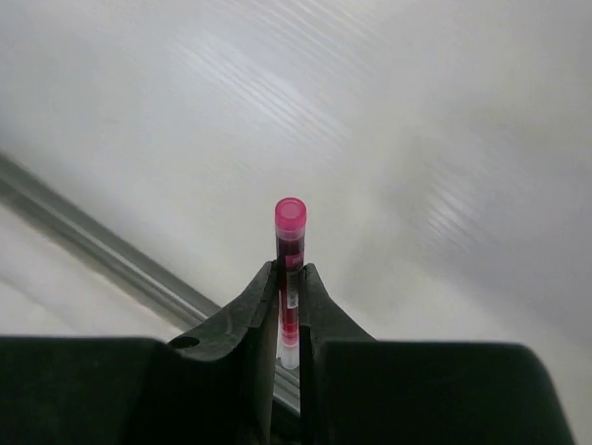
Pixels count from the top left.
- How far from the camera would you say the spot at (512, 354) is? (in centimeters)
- That's 3.4 centimeters.
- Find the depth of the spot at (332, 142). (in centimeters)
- It's 22.2 centimeters away.
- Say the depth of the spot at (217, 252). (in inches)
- About 12.1 inches from the camera.
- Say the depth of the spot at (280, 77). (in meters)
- Depth: 0.213 meters.
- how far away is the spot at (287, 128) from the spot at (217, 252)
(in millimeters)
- My estimate is 127 millimeters.
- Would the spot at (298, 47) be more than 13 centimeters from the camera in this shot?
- yes
